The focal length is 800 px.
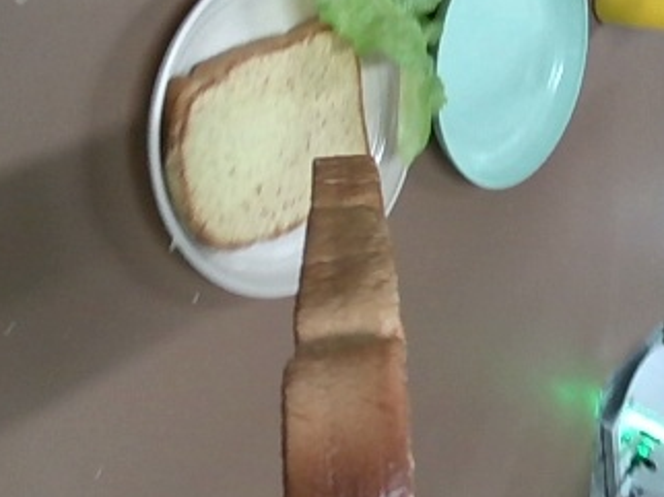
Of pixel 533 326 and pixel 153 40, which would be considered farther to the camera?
pixel 533 326

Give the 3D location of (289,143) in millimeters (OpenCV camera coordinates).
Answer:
(-24, -62, 478)

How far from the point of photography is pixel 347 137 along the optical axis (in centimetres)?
51.0

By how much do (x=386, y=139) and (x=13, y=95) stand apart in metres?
0.246

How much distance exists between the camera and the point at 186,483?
522 mm

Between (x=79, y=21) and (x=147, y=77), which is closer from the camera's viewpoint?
(x=79, y=21)

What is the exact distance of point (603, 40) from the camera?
0.748 m

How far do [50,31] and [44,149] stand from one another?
0.055 metres

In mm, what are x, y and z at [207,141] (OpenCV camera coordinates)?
(-65, -57, 433)

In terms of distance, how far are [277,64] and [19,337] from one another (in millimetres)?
198

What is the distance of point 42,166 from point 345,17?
7.31 inches

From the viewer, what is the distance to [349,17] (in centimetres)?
46.6

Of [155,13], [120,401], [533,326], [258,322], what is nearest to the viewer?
[155,13]

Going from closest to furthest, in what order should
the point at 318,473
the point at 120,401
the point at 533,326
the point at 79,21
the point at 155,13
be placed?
the point at 318,473 → the point at 79,21 → the point at 155,13 → the point at 120,401 → the point at 533,326

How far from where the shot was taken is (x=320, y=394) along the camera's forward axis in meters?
0.122

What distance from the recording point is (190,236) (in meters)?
0.454

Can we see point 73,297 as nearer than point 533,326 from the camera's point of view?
Yes

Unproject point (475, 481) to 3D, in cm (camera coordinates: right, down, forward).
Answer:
(14.6, 23.7, 79.6)

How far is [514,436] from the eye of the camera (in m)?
0.836

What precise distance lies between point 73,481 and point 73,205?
159mm

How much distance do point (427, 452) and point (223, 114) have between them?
0.405 metres

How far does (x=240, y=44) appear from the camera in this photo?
454 mm

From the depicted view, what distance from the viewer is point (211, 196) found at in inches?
17.55
